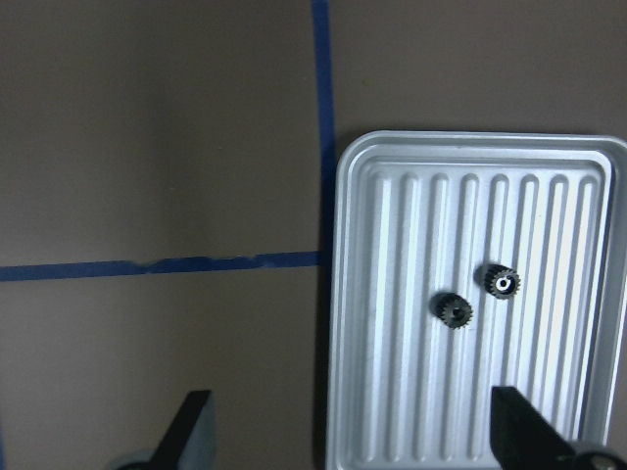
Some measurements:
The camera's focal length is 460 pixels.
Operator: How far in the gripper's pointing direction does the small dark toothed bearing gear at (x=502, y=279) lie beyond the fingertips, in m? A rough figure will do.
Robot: 0.14 meters
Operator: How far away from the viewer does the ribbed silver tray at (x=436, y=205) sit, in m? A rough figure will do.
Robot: 0.30 meters
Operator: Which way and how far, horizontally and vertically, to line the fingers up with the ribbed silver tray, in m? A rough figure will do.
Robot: Right 0.07 meters and up 0.06 meters
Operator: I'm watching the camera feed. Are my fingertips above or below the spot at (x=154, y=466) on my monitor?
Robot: Above
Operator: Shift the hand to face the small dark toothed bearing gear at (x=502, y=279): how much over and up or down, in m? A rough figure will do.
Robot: Right 0.11 meters and up 0.01 meters
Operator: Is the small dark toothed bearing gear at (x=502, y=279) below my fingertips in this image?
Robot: No
